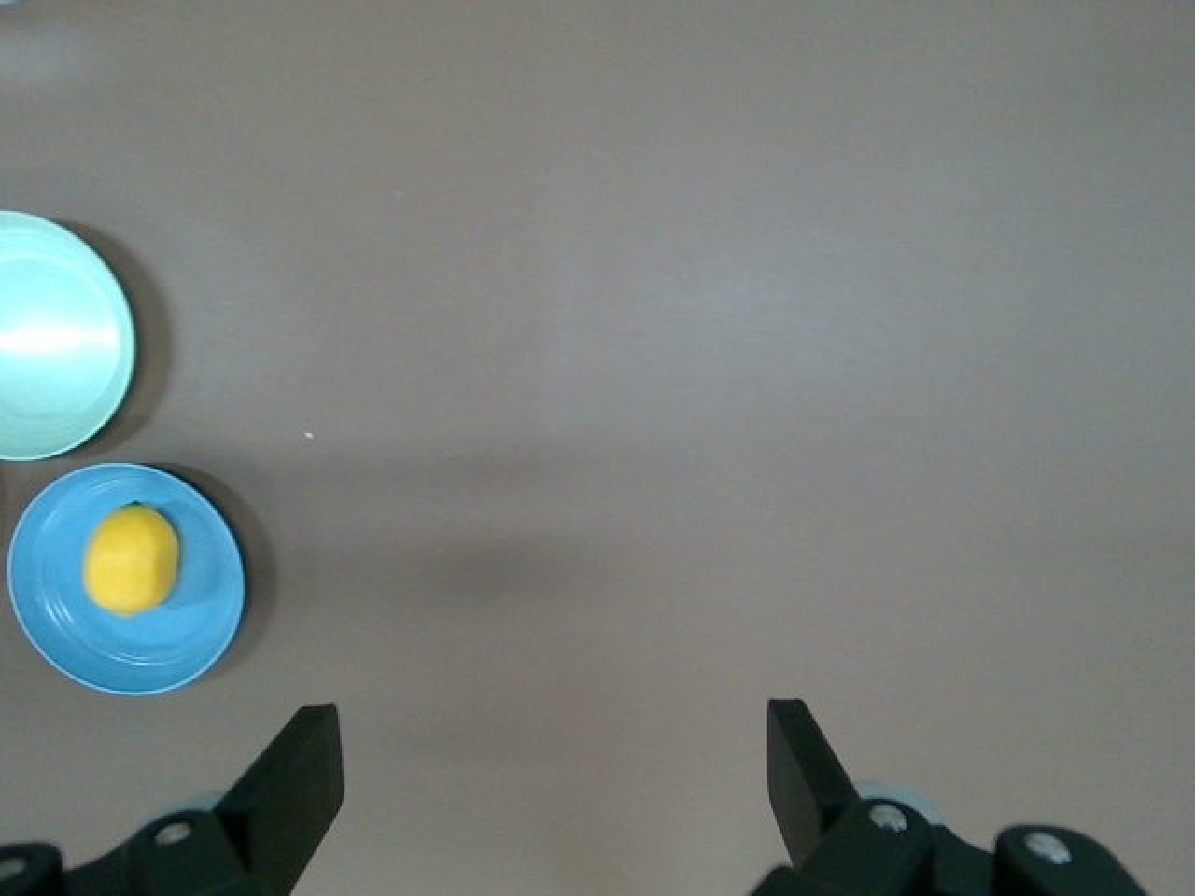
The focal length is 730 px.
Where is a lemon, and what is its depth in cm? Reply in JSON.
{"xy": [133, 560], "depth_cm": 55.9}
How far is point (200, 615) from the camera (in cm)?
61.5
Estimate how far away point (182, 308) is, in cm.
59.7
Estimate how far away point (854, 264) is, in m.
0.572
